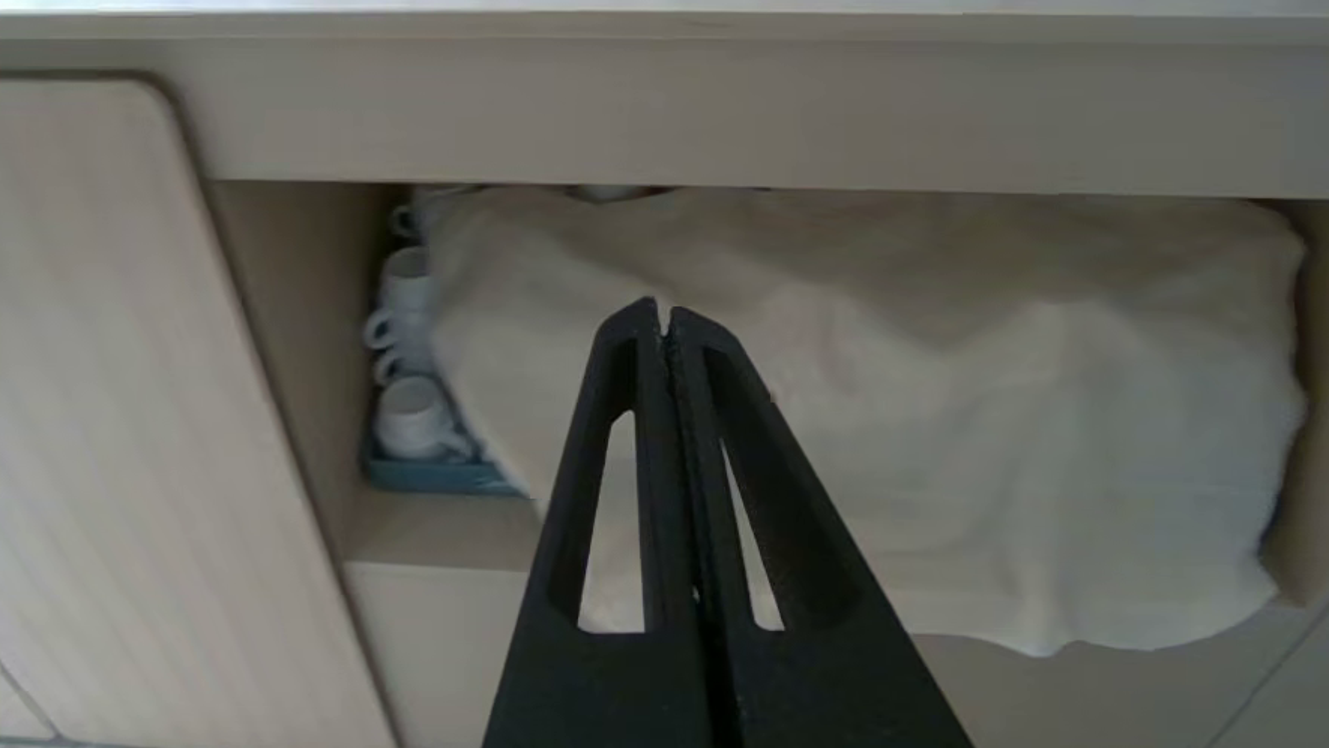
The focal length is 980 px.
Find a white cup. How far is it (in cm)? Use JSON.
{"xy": [415, 424], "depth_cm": 87.4}
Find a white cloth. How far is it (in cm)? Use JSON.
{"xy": [1021, 349], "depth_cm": 74.9}
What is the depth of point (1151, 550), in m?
0.786
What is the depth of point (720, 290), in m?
0.799
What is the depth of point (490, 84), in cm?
52.9
